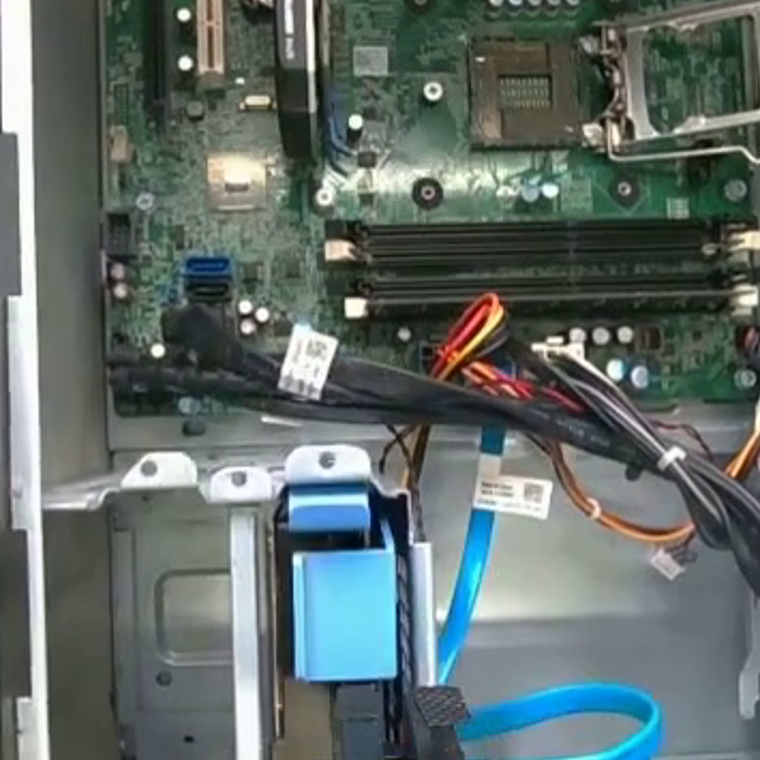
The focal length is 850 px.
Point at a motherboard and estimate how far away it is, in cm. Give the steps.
Pixel: (390, 90)
Edge pixels: (108, 142), (722, 142)
Size in the image = 722 - 108 = 614 px
True size ~ 22.5 cm
Depth = focal length * true size / size in the image = 850 * 22.5 / 614 = 31.1 cm
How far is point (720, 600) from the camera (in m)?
0.33
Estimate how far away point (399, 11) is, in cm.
32.0
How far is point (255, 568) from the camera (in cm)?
17.6
